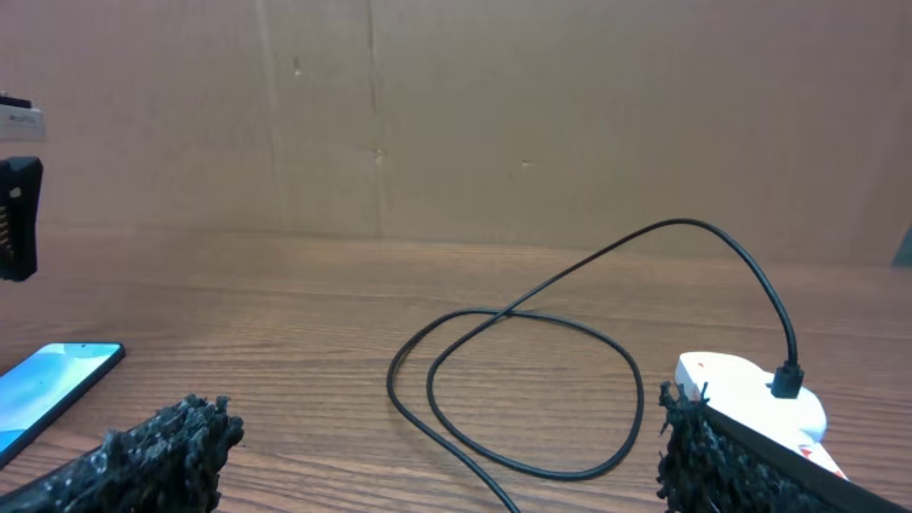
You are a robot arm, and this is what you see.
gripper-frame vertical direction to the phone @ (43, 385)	Down.
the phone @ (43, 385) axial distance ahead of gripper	21.7 centimetres.
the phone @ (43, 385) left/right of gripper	Left.
